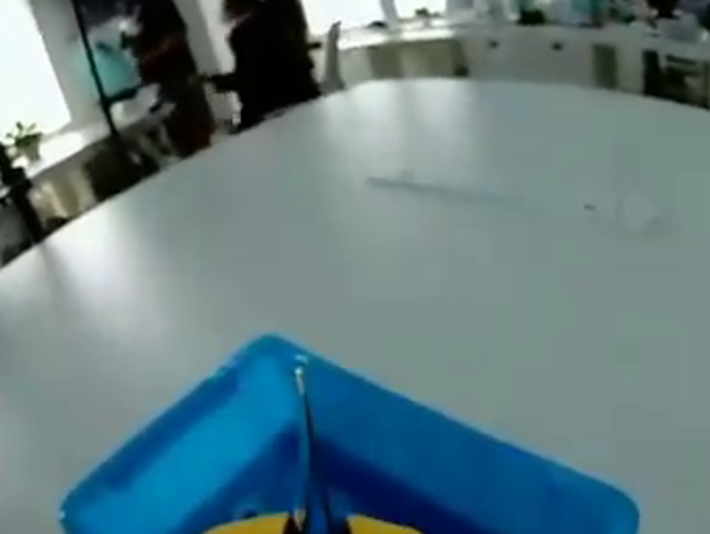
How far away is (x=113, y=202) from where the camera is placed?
0.656m

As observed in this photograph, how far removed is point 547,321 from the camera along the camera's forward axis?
0.808 feet

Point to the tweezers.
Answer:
(308, 435)

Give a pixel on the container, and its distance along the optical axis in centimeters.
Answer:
(515,501), 12.8 centimeters

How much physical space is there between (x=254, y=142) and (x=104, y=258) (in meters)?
0.391

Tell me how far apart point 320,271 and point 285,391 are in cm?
15.1

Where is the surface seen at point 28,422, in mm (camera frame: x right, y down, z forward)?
(-235, 109, 238)

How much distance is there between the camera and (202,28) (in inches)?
138.25

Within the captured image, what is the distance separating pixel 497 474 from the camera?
0.425 feet

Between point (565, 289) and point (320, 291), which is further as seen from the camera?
point (320, 291)

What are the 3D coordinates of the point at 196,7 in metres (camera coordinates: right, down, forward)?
(-1.432, -2.521, 3.475)

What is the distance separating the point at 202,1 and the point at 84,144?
2.284 metres

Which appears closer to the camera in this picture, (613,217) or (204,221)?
(613,217)

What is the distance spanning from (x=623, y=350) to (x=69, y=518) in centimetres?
28.0

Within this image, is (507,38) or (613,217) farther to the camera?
(507,38)

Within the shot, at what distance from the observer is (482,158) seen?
48.6 centimetres

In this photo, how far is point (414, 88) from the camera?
930 mm

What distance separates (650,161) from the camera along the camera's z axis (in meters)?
0.422

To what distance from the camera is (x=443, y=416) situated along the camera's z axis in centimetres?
13.7
